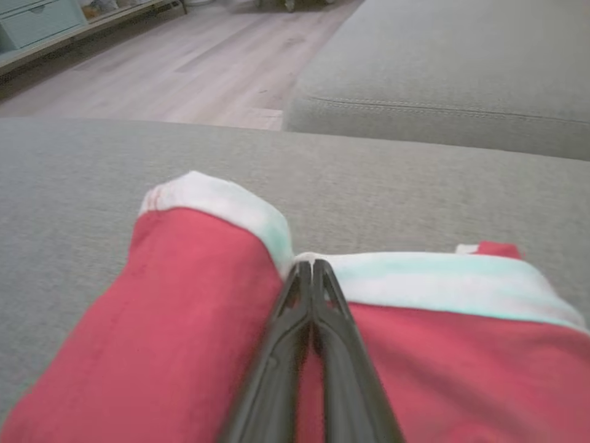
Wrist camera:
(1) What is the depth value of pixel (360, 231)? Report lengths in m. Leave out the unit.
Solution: 0.156
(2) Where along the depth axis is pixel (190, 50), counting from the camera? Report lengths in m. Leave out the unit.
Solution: 1.801
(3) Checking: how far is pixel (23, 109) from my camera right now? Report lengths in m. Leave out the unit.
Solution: 1.459
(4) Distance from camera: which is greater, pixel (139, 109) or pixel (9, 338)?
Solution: pixel (139, 109)
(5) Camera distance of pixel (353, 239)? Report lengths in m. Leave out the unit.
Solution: 0.152
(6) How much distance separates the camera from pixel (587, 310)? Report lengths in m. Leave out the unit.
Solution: 0.111
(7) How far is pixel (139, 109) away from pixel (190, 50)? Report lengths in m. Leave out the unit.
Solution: 0.723
